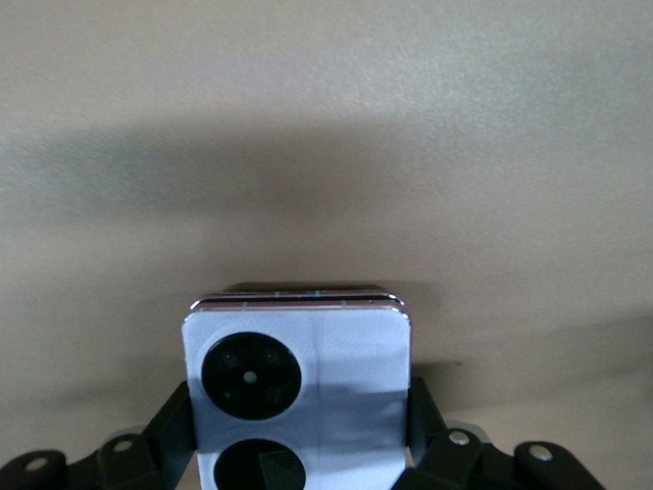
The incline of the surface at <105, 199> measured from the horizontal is 0°.
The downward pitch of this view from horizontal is 75°.
